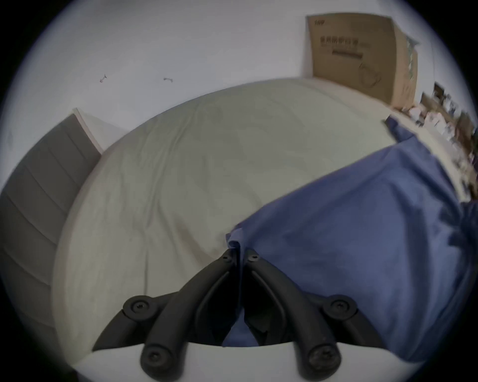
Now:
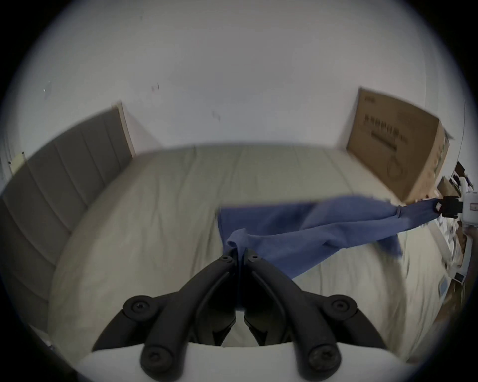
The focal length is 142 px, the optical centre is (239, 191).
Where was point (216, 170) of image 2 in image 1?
[177, 117]
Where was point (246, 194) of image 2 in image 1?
[209, 117]
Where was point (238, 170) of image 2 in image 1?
[199, 108]
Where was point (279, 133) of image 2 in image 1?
[237, 75]
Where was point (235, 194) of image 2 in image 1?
[197, 121]
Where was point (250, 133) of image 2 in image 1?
[207, 84]
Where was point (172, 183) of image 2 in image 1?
[135, 145]
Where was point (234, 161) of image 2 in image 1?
[194, 106]
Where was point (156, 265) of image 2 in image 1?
[116, 215]
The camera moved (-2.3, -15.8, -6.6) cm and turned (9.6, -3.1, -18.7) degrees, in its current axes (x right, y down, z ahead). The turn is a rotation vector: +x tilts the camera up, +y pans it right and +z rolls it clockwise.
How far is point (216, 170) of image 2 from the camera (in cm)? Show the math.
Match in image 1: (177, 117)
Lens distortion: too large to triangulate
Estimated depth ≈ 54.2 cm
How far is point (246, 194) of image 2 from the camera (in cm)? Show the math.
Match in image 1: (209, 117)
Lens distortion: too large to triangulate
Estimated depth ≈ 43.2 cm
